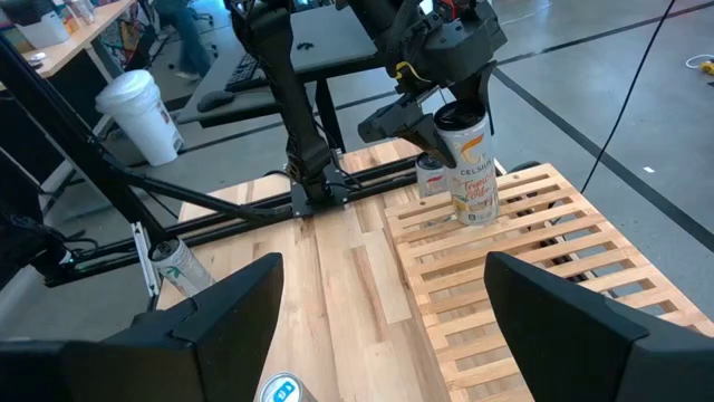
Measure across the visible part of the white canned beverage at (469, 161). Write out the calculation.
True size ≈ 15.9 cm
Edges: (457, 100), (483, 224)
Size in pixels = sqrt((483 - 457)^2 + (224 - 100)^2) = 127 px
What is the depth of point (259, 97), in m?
1.155
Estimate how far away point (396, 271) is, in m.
0.645
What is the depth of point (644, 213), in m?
1.605
